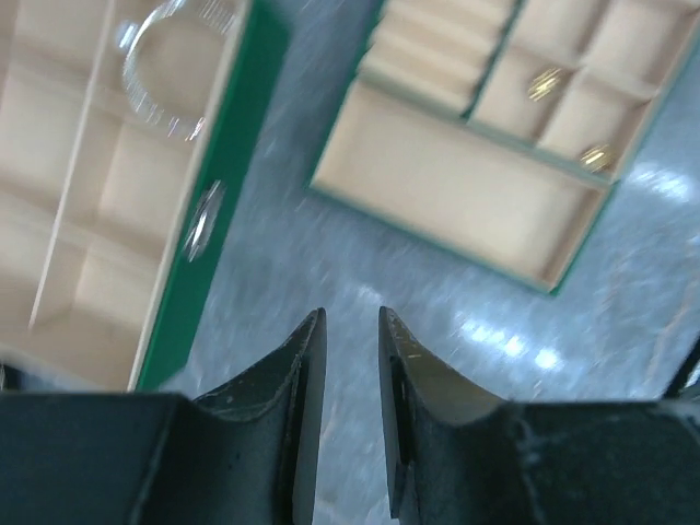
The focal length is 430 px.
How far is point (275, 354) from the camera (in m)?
0.10
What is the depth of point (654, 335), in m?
0.26
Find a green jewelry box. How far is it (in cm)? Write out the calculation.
Position in the image: (494, 119)
Opposite edges: (369, 34), (635, 152)
Size in pixels = sqrt((635 - 369)^2 + (152 - 34)^2) = 291 px
True size: about 15.3 cm
Depth = focal length * true size / size in pixels = 430 * 15.3 / 291 = 22.6 cm
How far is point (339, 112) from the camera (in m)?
0.23
